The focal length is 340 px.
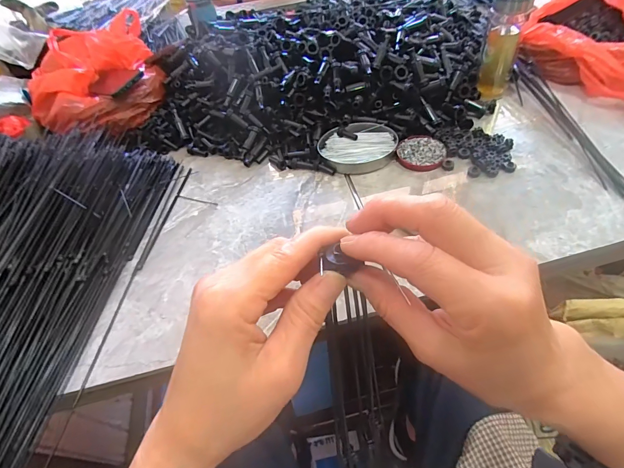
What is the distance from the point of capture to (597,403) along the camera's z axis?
0.180 metres

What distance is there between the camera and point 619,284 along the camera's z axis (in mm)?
543

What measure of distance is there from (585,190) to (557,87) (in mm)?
293

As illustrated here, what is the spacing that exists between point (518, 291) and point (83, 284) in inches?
19.84

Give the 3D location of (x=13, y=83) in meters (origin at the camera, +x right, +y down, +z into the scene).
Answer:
(-0.614, -0.312, 0.728)

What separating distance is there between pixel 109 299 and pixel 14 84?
58.0 cm

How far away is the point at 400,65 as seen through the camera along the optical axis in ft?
1.909

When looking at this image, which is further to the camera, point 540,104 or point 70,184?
point 540,104

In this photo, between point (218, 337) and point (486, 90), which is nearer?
point (218, 337)

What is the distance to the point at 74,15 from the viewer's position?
0.948 metres

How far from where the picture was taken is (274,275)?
6.92 inches

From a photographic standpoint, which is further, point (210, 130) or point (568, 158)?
point (210, 130)

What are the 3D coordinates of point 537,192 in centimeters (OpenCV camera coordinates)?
(33.8, -6.2, 49.6)

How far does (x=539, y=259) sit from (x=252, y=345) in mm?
417

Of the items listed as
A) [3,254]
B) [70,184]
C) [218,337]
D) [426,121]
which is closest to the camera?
[218,337]

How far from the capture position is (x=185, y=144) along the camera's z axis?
0.669 metres

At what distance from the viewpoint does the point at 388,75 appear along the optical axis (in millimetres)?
593

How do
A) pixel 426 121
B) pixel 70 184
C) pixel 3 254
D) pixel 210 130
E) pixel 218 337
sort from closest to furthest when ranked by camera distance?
pixel 218 337 < pixel 3 254 < pixel 70 184 < pixel 426 121 < pixel 210 130

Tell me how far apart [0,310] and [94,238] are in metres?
0.127

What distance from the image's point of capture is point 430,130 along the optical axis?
0.586 metres

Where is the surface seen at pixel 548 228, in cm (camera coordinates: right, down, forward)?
(32.6, -0.8, 45.9)

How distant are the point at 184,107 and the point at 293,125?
0.230 m

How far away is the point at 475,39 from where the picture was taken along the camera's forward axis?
0.677 metres
